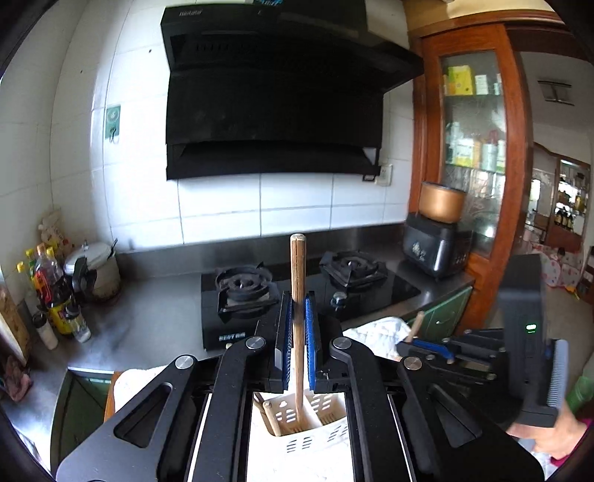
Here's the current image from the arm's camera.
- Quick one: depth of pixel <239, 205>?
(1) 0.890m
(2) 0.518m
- (1) 0.890m
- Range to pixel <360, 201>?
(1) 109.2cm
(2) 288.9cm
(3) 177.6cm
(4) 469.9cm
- (1) 109.2cm
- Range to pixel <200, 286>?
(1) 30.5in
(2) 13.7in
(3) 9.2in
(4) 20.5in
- (1) 30.5in
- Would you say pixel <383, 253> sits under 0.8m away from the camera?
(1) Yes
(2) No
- (2) No
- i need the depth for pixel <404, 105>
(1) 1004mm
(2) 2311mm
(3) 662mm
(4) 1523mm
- (1) 1004mm
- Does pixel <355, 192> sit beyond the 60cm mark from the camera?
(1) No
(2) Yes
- (2) Yes
